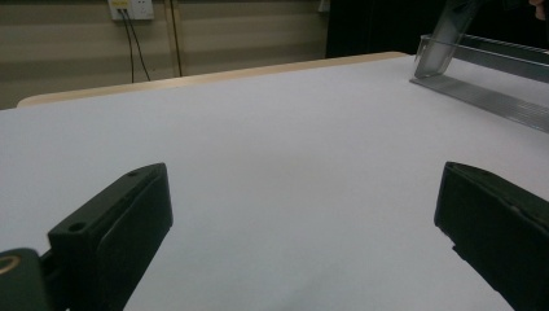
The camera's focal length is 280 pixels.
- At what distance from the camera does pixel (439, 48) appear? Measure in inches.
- It's 16.4 in away.
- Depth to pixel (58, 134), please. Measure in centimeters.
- 28.5 cm, roughly.
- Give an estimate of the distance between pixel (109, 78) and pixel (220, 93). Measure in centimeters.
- It's about 117.3 cm.
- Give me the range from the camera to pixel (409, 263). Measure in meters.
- I'd say 0.181 m.
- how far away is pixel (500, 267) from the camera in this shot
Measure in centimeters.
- That's 7.1 cm.
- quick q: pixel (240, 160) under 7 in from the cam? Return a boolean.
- False
